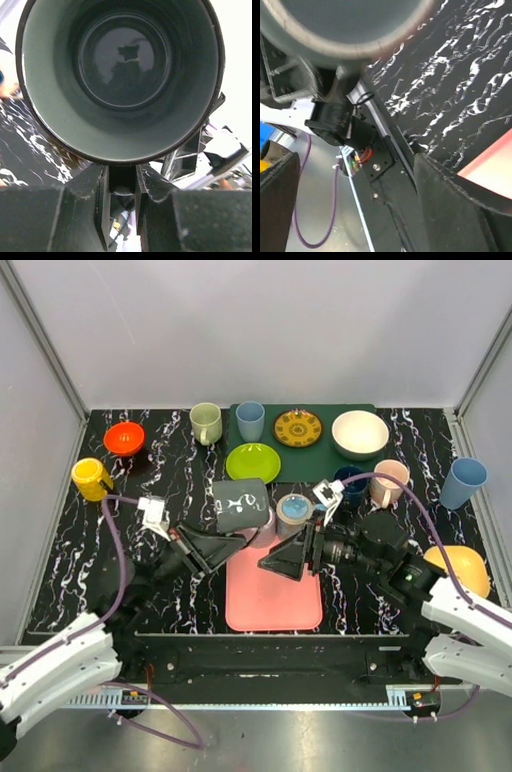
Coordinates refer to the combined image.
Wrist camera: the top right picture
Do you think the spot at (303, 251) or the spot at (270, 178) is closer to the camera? spot at (270, 178)
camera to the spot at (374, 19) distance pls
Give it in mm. 96
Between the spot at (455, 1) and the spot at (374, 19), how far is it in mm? 529
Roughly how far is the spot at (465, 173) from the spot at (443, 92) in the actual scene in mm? 163
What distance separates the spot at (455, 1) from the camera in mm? 551
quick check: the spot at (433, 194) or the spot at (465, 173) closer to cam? spot at (433, 194)
